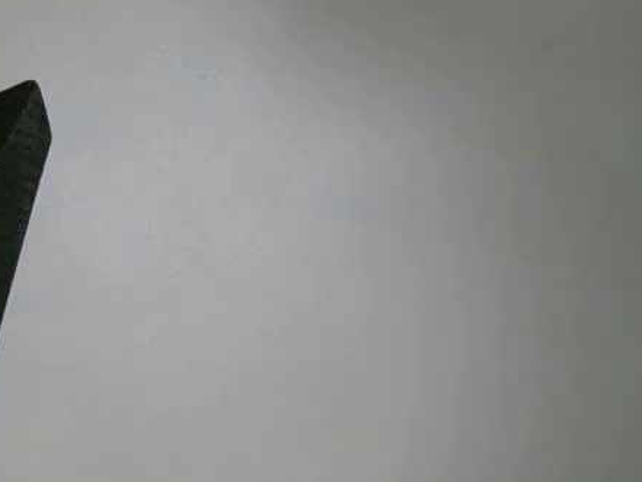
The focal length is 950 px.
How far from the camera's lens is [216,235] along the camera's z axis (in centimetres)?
27.2

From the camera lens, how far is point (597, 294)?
0.276m

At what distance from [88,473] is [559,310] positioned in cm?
14.8

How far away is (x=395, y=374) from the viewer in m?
0.283

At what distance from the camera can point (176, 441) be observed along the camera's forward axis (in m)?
0.289

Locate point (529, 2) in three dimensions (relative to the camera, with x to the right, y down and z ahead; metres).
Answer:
(0.057, -0.066, 0.255)

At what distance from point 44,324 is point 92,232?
31mm

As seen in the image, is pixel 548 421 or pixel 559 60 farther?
pixel 548 421

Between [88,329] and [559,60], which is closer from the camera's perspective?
[559,60]

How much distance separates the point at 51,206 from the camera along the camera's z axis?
27.1cm

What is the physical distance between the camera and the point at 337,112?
263 millimetres

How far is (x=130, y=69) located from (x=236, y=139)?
35 millimetres

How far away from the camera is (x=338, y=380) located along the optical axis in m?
0.283

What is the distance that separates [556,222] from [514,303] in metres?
0.027

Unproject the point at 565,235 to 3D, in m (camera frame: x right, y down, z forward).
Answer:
(0.070, -0.002, 0.272)

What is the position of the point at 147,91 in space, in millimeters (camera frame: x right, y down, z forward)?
(-48, -42, 262)

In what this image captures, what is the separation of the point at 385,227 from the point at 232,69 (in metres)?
0.062

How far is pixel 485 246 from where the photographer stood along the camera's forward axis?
0.894ft

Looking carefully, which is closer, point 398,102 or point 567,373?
point 398,102

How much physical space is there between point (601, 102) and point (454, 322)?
7.6cm

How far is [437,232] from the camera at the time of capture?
0.891 feet
